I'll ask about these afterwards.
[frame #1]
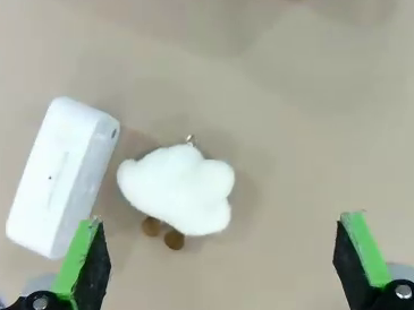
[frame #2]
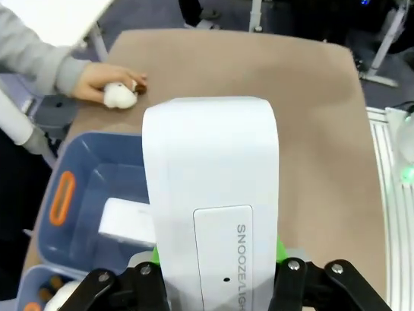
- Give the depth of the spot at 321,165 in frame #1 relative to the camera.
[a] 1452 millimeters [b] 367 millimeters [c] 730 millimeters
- [b]
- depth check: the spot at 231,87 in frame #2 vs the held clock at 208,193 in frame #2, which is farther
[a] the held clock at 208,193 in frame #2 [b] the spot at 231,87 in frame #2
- [b]
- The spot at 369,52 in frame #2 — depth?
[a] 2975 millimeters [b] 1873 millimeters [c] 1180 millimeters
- [b]
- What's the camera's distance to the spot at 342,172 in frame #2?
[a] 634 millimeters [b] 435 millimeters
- [b]
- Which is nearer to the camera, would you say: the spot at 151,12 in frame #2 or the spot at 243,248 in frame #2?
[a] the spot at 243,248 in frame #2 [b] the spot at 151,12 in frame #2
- [a]
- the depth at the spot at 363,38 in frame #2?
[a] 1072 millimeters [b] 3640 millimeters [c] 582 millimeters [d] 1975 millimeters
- [d]
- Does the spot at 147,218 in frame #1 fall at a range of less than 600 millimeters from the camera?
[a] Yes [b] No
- [a]
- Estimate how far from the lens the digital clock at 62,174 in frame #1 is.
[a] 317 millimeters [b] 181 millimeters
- [a]
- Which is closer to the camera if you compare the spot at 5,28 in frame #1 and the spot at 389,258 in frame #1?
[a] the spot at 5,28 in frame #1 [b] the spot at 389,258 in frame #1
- [b]
